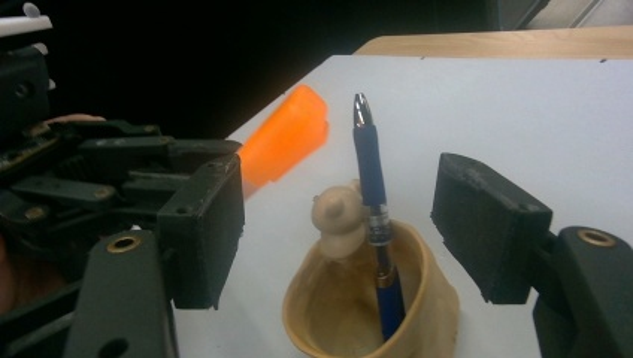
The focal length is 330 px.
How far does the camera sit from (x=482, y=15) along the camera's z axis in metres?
1.372

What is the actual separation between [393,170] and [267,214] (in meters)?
0.134

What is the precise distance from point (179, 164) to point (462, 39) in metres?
0.476

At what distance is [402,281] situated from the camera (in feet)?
0.573

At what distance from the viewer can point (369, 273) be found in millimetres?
197

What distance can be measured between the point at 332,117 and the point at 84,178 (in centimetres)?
31.3

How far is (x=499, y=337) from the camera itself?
176 millimetres

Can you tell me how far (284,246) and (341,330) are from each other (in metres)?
0.107

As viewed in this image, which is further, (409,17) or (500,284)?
(409,17)

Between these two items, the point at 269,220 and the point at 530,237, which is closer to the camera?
the point at 530,237

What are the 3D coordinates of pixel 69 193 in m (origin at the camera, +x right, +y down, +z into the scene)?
(-0.094, 0.005, 0.122)

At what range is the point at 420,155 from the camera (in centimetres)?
30.8

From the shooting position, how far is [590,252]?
6.2 cm

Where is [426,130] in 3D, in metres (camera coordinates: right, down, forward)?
(0.112, -0.049, 0.330)

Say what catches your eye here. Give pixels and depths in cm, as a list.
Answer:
- blue pen (373, 202): 15.7 cm

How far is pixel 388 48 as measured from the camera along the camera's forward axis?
56.7 cm

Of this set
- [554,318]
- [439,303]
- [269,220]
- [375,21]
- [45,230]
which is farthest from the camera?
[375,21]

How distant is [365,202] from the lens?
159 millimetres
